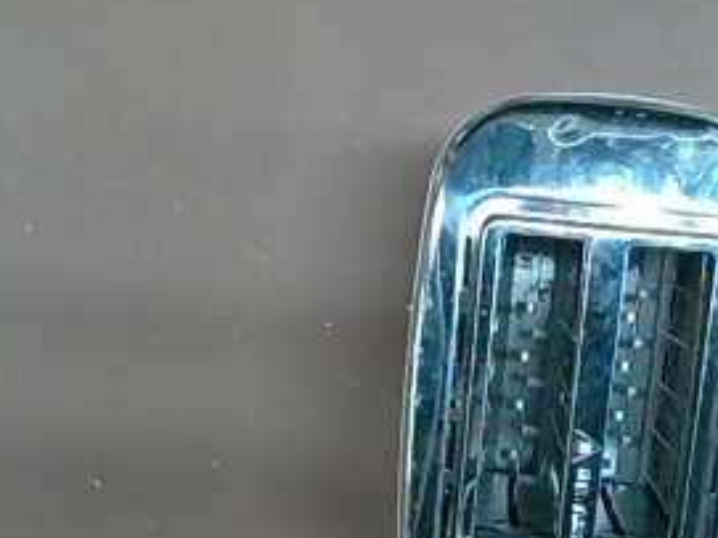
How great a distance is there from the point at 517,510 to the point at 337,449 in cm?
14.8

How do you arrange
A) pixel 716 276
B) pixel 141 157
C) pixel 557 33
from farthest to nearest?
pixel 141 157
pixel 557 33
pixel 716 276

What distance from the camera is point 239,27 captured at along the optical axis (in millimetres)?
609

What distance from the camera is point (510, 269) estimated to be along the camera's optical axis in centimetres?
45.6

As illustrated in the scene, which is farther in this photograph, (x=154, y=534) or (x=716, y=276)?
(x=154, y=534)

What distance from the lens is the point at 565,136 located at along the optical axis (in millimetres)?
407

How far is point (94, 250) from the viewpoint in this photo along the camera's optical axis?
24.71 inches

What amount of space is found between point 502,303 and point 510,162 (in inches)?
3.32

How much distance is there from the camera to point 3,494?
643mm

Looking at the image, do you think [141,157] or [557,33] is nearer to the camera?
[557,33]

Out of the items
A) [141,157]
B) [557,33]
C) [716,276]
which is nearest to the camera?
[716,276]

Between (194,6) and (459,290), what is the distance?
10.96 inches

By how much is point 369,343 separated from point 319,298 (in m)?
0.04

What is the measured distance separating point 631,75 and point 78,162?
0.32 metres

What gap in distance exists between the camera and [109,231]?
0.63 meters

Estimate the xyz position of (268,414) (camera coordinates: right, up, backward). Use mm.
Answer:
(-53, -88, -617)

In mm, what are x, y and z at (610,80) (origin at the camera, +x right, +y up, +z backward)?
(141, 105, -579)

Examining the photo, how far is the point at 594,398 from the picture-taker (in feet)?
1.35

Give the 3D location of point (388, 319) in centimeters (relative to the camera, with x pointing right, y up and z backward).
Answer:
(1.8, -3.0, -60.4)

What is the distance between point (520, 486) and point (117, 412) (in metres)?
0.26

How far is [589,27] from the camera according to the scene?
580 millimetres

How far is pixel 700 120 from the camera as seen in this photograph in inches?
15.77
